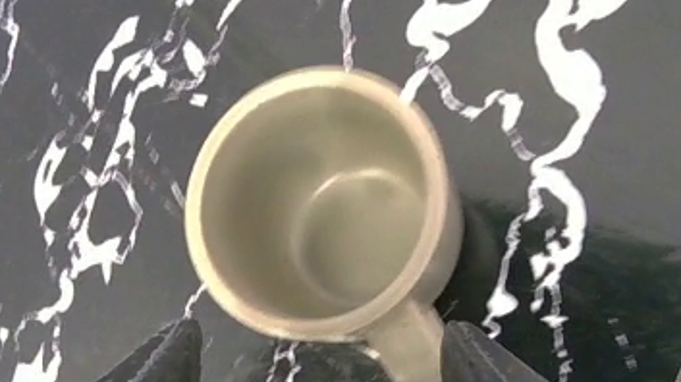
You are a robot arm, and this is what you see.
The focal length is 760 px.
from the fingertips, is the olive-beige mug @ <321, 224> under 0.1 metres away
Reply YES or NO.
YES.

